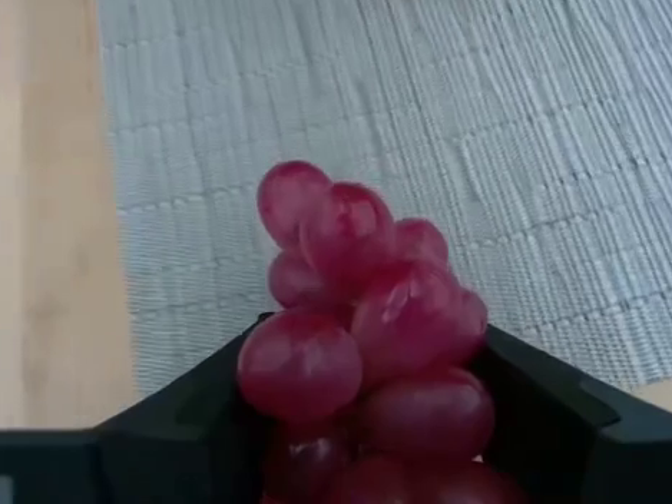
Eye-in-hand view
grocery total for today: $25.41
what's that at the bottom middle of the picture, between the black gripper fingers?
it's a bunch of red grapes.

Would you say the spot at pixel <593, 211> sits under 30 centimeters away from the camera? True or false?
True.

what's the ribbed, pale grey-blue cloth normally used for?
a cloth like that is usually laid on a table to protect it or dress it up.

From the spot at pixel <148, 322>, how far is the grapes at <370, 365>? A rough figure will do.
About 7 centimeters.

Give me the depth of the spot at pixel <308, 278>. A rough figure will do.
About 9 centimeters.

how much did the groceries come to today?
the groceries came to $25.41.

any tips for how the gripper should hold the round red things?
gently, so they don't get squashed

